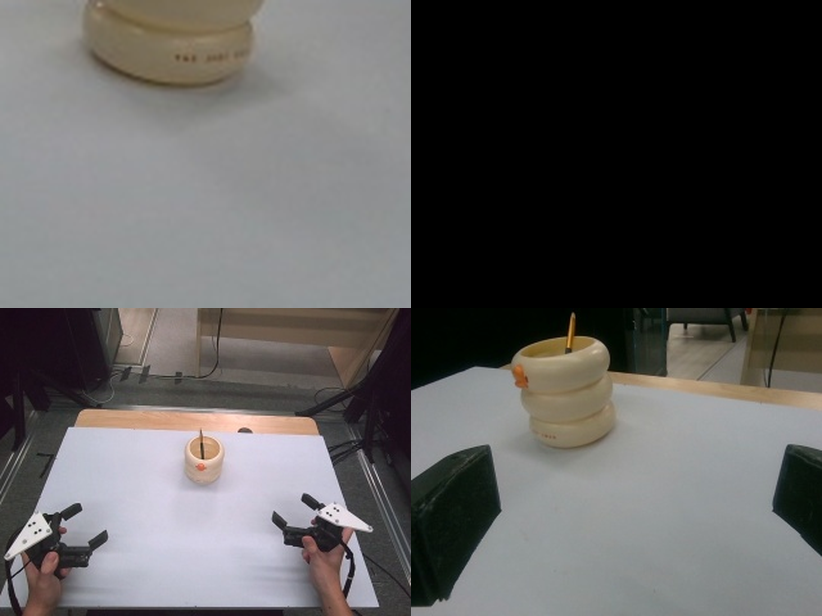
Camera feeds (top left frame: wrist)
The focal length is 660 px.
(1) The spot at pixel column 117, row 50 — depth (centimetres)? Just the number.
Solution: 36
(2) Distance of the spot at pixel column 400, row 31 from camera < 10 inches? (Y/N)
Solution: N
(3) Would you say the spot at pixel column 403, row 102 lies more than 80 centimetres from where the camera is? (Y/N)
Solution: N
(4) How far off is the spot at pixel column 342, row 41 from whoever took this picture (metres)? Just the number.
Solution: 0.49
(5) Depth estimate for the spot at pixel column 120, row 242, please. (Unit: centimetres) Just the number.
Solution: 26
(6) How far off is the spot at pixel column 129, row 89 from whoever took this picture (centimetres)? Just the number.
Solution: 36
